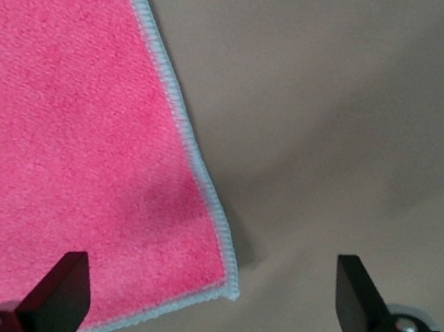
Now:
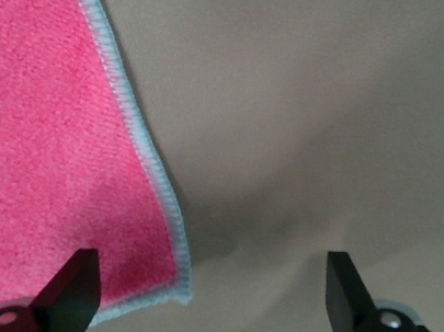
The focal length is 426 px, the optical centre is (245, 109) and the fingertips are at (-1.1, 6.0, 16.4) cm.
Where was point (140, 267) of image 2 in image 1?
[194, 269]
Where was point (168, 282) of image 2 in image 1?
[219, 283]
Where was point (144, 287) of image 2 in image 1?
[198, 286]
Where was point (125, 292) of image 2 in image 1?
[182, 289]
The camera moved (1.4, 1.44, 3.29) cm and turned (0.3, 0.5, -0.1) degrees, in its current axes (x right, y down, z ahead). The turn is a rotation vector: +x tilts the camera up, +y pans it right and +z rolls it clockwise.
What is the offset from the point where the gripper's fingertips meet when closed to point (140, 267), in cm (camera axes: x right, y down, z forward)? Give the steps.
In image 1: (194, 269)
Lens distortion: small
Corrected for the turn = (194, 269) rotated by (-0.3, -0.5, 0.1) degrees = (190, 272)
Parallax in x = 190 − 140 = 50 px
Pixels from centre = 190 − 245 = -55 px
Depth = (focal length × move right − pixels from centre × move ahead) ÷ parallax = (426 × 1.4 − (-55) × 3.29) ÷ 50 = (596.4 − (-180.95)) ÷ 50 = 777.35 ÷ 50 = 15.5 cm
Right of the camera = (x − centre x) × depth ÷ focal length = (140 − 245) × 15.5 ÷ 426 = -3.8 cm
Down from the camera = (y − centre y) × depth ÷ focal length = (267 − 109) × 15.5 ÷ 426 = 5.7 cm
From the fingertips = (right, down, depth) − fingertips = (-3.8, 5.7, 15.5) − (-1.1, 6.0, 16.4) = (-2.7, -0.3, -0.9) cm
If I closed now, would that point be between the fingertips? maybe
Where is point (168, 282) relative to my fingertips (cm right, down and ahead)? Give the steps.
In image 1: (219, 283)
Lens distortion: small
Corrected for the turn = (219, 283) rotated by (-0.3, -0.5, 0.1) degrees = (215, 286)
Parallax in x = 215 − 168 = 47 px
Pixels from centre = 215 − 245 = -30 px
Depth = (focal length × move right − pixels from centre × move ahead) ÷ parallax = (426 × 1.4 − (-30) × 3.29) ÷ 47 = (596.4 − (-98.7)) ÷ 47 = 695.1 ÷ 47 = 14.8 cm
Right of the camera = (x − centre x) × depth ÷ focal length = (168 − 245) × 14.8 ÷ 426 = -2.7 cm
Down from the camera = (y − centre y) × depth ÷ focal length = (282 − 109) × 14.8 ÷ 426 = 6.0 cm
From the fingertips = (right, down, depth) − fingertips = (-2.7, 6.0, 14.8) − (-1.1, 6.0, 16.4) = (-1.6, 0.0, -1.6) cm
If I closed now, would that point be between the fingertips? yes
